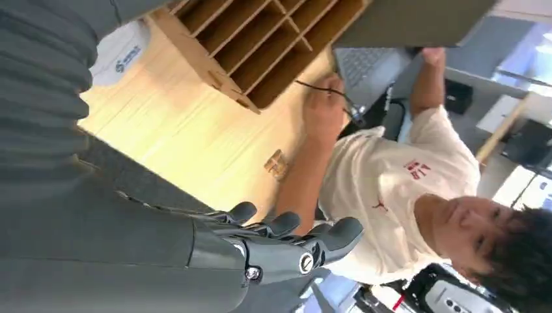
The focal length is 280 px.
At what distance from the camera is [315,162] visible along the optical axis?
61.1 centimetres

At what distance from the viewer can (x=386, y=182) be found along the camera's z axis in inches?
28.33

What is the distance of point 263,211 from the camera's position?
671 millimetres

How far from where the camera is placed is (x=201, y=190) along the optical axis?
50.7cm

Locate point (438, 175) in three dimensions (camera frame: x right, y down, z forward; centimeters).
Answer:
(40.9, 4.3, 70.8)

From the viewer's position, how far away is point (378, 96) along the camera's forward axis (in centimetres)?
75.2

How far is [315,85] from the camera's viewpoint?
1.896 ft

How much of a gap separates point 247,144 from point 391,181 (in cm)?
40.4

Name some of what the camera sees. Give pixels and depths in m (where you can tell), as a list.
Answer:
- box (260,39)
- sensor (120,53): 0.298 m

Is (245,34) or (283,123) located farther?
(283,123)

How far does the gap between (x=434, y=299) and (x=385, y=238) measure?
1216 mm

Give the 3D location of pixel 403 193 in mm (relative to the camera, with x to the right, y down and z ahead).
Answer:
(315, 87, 694)

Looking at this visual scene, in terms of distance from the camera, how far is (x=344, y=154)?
815 millimetres

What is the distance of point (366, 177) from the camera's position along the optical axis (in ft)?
2.489

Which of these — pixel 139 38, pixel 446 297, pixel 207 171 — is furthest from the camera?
pixel 446 297

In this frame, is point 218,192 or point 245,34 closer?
point 245,34

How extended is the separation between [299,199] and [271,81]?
335mm

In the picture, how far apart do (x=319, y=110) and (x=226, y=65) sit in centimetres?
28.8
